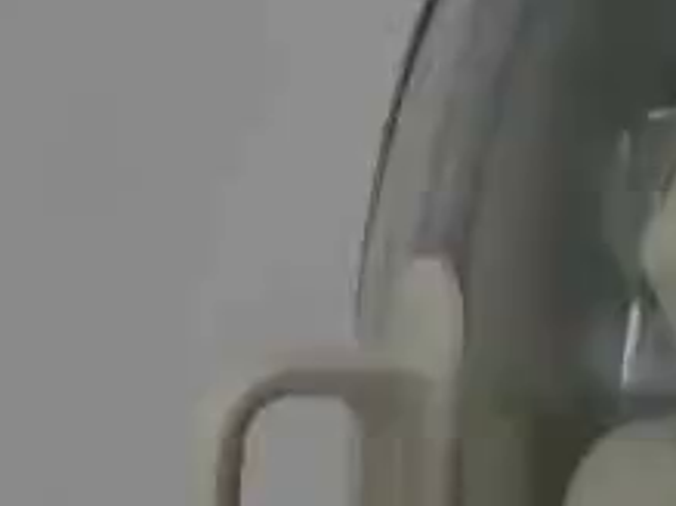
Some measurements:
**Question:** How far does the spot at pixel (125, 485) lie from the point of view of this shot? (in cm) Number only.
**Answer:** 49

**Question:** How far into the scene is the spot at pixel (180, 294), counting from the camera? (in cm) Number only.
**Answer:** 50

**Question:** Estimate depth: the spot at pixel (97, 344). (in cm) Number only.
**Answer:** 48

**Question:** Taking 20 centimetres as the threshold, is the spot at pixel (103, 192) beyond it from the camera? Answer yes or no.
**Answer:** Yes.

